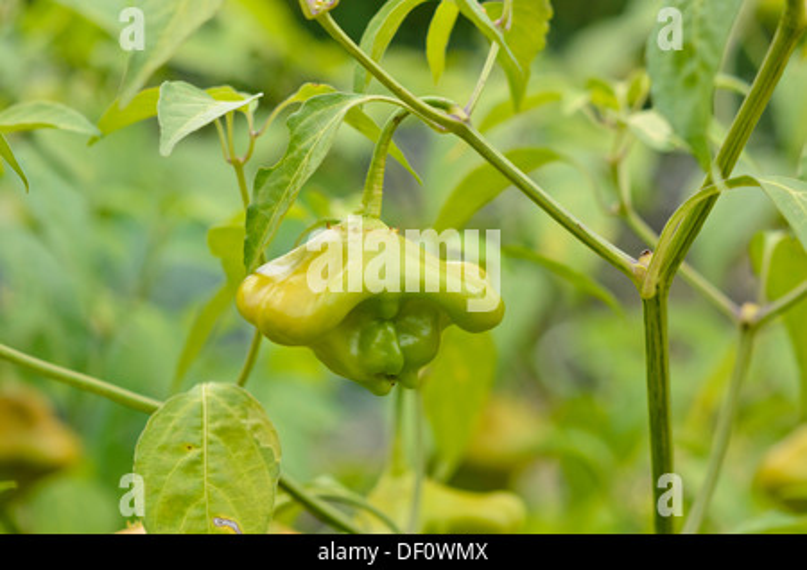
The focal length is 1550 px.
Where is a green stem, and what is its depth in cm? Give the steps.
Position in the image: (486, 153)
Endpoints: (318, 20), (637, 278)
Size in the image = √((637 - 318)² + (278 - 20)²) = 410 px
Actual size ≈ 9.4 cm
Distance from the camera = focal length · actual size / size in the image = 1550 · 9.4 / 410 = 35.5 cm
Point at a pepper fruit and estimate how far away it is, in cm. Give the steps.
Position in the image: (368, 302)
Endpoints: (237, 294), (503, 309)
Size in the image = √((503 - 237)² + (309 - 294)²) = 266 px
Actual size ≈ 6.0 cm
Distance from the camera = focal length · actual size / size in the image = 1550 · 6.0 / 266 = 35.0 cm
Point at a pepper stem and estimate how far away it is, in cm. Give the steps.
Position in the image: (379, 167)
Endpoints: (366, 215), (397, 112)
Size in the image = √((397 - 366)² + (215 - 112)²) = 108 px
Actual size ≈ 2.5 cm
Distance from the camera = focal length · actual size / size in the image = 1550 · 2.5 / 108 = 35.9 cm
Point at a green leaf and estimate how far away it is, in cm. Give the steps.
Position in the image: (295, 167)
Endpoints: (244, 262), (339, 94)
Size in the image = √((339 - 244)² + (262 - 94)²) = 193 px
Actual size ≈ 4.2 cm
Distance from the camera = focal length · actual size / size in the image = 1550 · 4.2 / 193 = 33.7 cm
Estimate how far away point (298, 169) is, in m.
0.34
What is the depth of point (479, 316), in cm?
35.1
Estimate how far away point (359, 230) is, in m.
0.35
